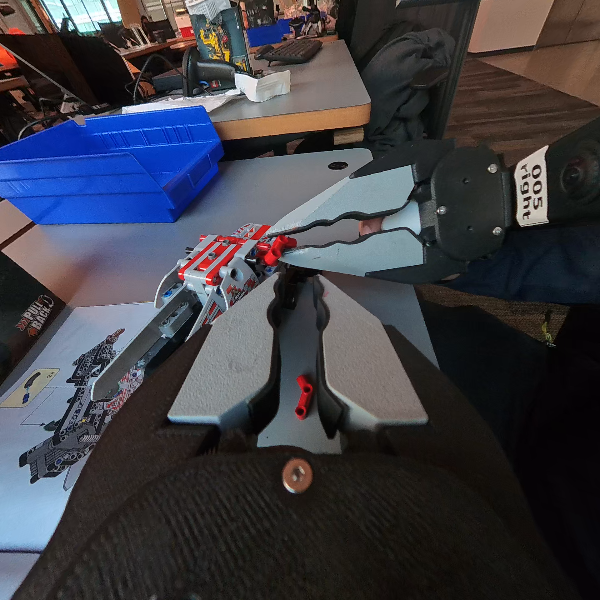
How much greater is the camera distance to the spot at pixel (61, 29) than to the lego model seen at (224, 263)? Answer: 409.5 centimetres.
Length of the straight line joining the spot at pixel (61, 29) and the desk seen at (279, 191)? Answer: 707.3 centimetres.
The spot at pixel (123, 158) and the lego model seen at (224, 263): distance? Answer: 26.7 centimetres.
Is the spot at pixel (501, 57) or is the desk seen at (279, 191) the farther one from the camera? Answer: The spot at pixel (501, 57).
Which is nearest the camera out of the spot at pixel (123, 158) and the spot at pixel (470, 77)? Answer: The spot at pixel (123, 158).
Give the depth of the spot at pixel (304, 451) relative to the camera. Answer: 16.3 centimetres.
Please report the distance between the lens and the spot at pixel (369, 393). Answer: 7.0 centimetres.
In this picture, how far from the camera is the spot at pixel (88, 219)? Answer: 40.0 centimetres.
